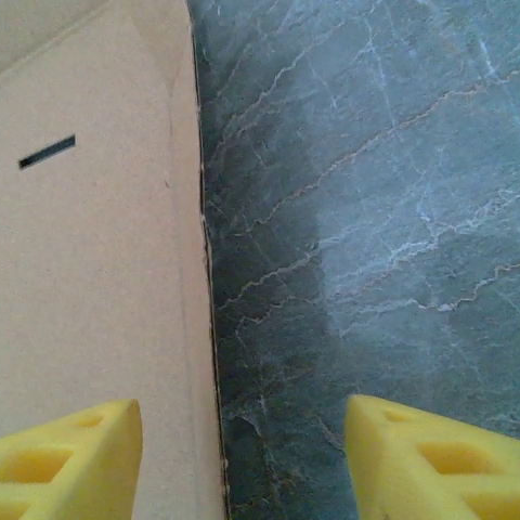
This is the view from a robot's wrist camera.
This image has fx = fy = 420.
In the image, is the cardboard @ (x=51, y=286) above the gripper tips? Yes
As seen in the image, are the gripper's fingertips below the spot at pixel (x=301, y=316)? Yes
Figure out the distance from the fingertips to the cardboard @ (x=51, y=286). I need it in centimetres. About 11.3 cm
